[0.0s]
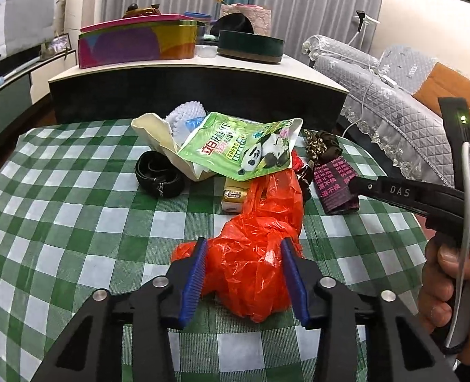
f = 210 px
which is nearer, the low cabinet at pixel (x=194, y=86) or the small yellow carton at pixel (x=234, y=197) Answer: the small yellow carton
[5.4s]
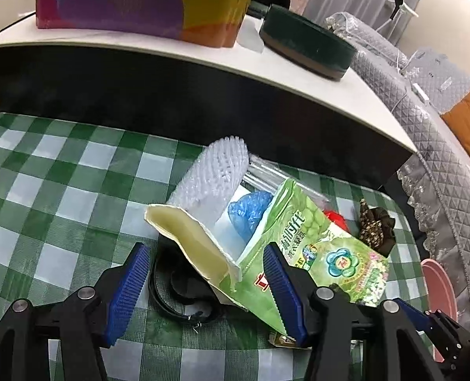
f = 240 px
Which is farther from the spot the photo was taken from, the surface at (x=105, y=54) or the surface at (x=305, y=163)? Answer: the surface at (x=305, y=163)
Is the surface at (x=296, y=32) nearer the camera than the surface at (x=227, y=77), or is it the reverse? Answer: the surface at (x=227, y=77)
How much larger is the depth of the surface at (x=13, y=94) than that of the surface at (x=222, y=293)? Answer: 39mm
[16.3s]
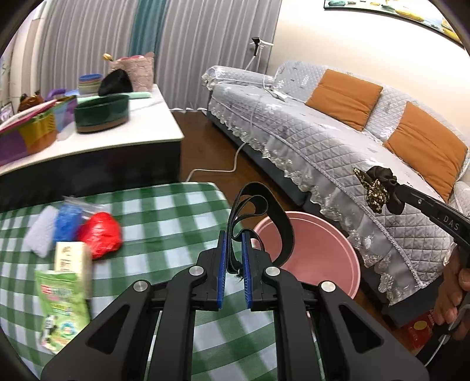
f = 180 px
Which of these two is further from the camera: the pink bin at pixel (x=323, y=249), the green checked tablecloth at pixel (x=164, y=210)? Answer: the pink bin
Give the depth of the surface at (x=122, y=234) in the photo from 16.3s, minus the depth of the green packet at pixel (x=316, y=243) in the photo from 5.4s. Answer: 56mm
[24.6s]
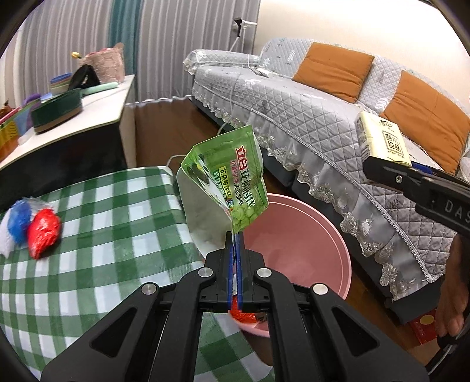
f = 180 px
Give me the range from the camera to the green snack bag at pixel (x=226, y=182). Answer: 160mm
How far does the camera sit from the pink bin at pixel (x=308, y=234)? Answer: 333mm
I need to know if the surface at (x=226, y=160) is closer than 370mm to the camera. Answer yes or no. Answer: yes
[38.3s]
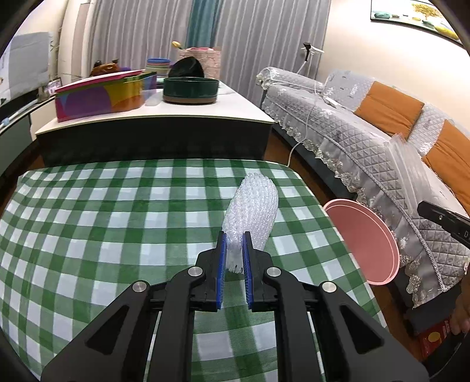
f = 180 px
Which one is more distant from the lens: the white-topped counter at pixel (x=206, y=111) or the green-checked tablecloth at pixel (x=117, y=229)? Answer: the white-topped counter
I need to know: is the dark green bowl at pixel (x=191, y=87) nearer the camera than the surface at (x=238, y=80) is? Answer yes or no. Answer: yes
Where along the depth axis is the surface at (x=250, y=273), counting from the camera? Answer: 79mm
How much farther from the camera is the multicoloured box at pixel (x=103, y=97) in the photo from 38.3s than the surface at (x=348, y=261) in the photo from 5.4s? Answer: 99mm
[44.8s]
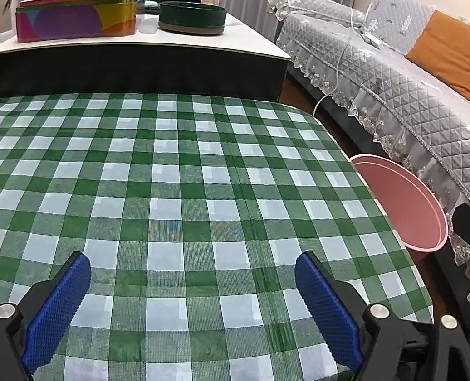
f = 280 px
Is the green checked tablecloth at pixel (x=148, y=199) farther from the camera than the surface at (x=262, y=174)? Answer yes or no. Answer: no
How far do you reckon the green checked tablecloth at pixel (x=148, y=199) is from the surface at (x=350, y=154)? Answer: 1011mm
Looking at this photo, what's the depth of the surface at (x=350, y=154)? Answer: 1100mm
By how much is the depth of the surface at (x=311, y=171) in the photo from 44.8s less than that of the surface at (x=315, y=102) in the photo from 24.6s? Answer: 107mm
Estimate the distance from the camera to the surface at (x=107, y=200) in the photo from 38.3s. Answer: 245mm
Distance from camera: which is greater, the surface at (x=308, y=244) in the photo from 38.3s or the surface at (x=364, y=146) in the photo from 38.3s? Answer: the surface at (x=364, y=146) in the photo from 38.3s
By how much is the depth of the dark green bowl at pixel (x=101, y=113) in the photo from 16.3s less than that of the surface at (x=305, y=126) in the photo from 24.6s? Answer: 268mm
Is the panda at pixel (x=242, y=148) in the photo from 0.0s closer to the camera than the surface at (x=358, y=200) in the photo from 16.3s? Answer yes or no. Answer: yes
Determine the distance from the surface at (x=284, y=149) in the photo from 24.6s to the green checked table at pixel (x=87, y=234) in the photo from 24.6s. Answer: 639mm
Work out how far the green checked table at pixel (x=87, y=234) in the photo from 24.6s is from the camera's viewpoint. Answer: 178mm
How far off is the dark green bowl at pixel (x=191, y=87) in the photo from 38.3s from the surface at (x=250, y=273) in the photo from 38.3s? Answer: 391mm
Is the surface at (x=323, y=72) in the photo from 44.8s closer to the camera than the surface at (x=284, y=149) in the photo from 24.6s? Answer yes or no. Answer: no
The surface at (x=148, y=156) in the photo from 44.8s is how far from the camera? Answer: 338mm
